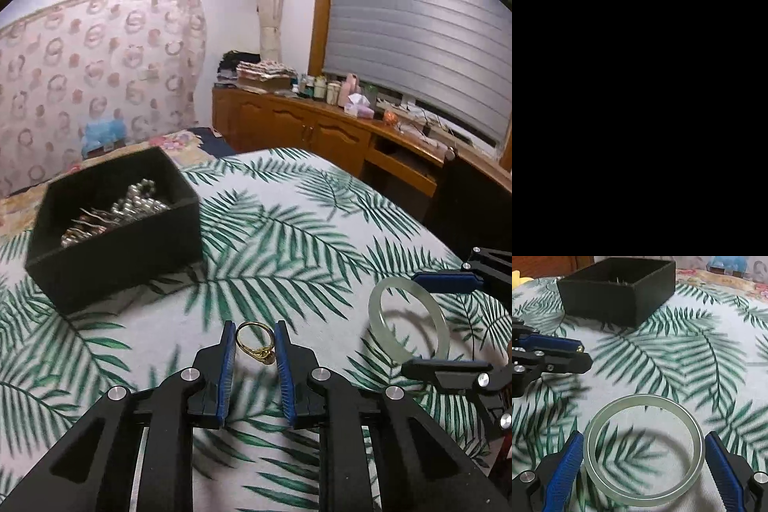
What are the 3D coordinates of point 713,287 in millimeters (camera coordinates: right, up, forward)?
(423, 560, 1076)

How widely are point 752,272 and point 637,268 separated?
1.865 metres

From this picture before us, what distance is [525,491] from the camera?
0.064 metres

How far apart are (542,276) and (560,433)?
127.2 cm

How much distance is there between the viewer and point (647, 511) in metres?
0.112

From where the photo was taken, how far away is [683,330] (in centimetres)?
24.0

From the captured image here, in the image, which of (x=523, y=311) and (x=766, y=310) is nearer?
(x=766, y=310)

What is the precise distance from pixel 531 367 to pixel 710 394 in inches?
5.50

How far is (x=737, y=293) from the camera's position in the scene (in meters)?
1.020

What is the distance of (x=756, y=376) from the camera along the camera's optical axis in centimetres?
18.1

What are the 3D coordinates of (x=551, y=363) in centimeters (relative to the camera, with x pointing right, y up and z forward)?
(-6.3, 1.4, 14.0)

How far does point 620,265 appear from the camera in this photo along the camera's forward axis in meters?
0.319

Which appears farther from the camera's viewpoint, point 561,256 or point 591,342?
point 561,256

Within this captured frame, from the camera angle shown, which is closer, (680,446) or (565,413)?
(680,446)

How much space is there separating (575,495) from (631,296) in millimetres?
196

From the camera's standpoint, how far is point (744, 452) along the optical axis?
132mm

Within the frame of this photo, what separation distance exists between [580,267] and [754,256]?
60.63 inches

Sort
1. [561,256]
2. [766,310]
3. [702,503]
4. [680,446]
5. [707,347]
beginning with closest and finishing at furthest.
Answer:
1. [702,503]
2. [680,446]
3. [707,347]
4. [766,310]
5. [561,256]

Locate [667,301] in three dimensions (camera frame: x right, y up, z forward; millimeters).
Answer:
(40, 124, 298)

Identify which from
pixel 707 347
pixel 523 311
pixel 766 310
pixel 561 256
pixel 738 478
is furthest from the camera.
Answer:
pixel 561 256

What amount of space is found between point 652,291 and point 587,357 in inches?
5.36

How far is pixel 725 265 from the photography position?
1602mm

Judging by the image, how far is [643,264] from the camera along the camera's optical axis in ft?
0.986
